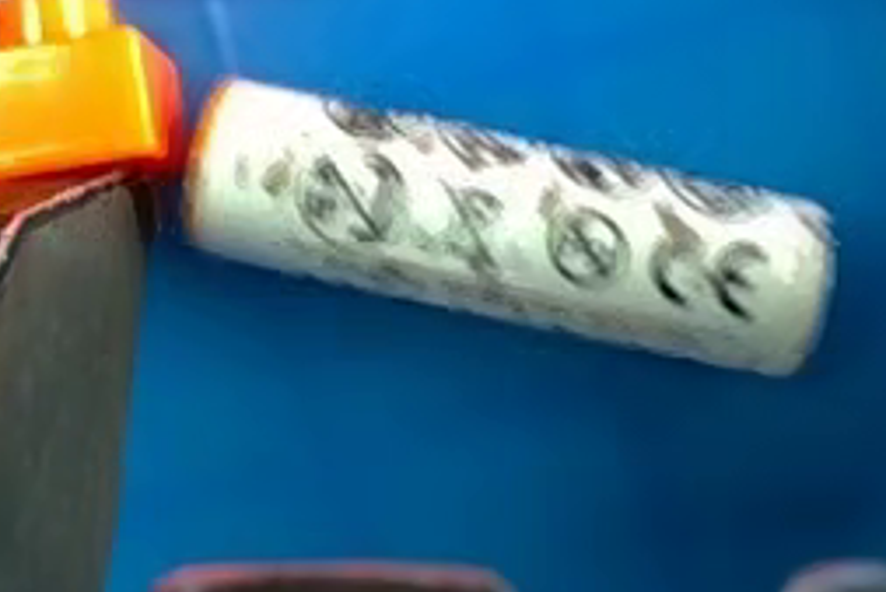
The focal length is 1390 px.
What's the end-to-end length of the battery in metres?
0.048
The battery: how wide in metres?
0.013
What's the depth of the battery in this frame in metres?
0.102
